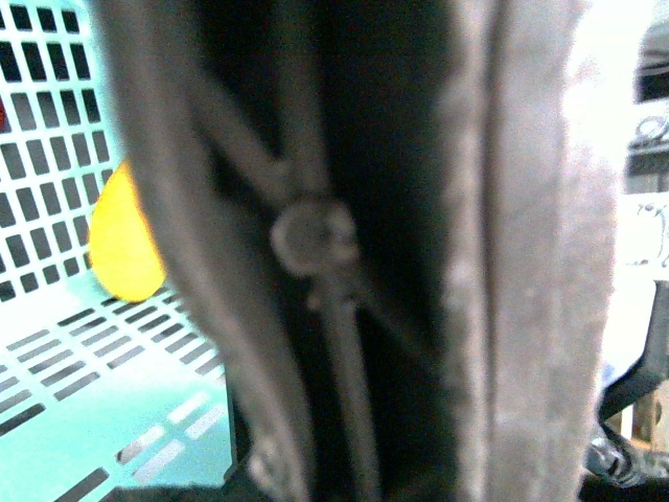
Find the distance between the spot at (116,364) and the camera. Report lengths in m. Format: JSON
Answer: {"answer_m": 0.257}
